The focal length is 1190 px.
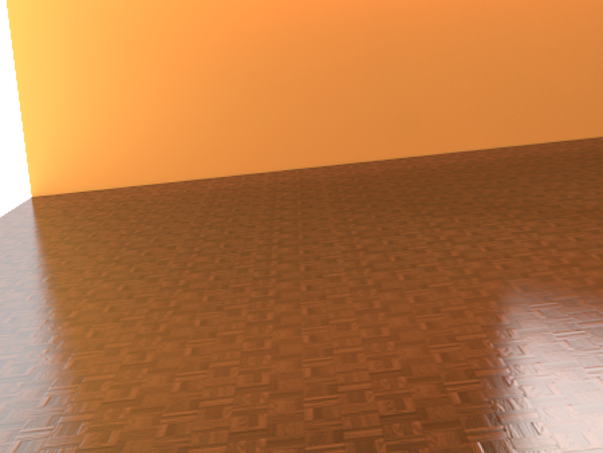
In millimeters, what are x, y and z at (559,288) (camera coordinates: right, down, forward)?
(997, 240, 4586)

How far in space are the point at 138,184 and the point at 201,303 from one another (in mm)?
4601

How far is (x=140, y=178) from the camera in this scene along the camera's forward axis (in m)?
9.48

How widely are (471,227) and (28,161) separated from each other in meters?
4.54

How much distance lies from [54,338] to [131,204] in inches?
148

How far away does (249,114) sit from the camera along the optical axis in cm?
940

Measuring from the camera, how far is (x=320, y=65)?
9342mm

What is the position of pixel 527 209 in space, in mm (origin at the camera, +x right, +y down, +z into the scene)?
(1229, -91, 6438)

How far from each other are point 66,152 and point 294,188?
2141 mm

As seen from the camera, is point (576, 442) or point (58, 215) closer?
point (576, 442)

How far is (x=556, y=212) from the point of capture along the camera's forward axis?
626 centimetres

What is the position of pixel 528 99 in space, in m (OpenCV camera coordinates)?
(1.81, -1.01, 9.40)

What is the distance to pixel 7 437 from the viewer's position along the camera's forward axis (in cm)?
353

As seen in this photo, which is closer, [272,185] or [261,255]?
[261,255]

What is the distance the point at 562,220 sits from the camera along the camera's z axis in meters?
6.01

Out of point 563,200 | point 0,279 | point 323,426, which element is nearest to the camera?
point 323,426

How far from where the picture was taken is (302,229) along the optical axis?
6570 millimetres

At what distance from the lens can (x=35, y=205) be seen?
8.91m

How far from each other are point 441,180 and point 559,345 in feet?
13.7

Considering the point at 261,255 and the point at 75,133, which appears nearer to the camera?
the point at 261,255

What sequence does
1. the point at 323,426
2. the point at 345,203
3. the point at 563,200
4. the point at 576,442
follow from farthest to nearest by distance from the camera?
the point at 345,203 → the point at 563,200 → the point at 323,426 → the point at 576,442

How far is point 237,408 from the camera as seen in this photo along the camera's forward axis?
11.7 feet

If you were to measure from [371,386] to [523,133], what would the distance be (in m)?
6.15
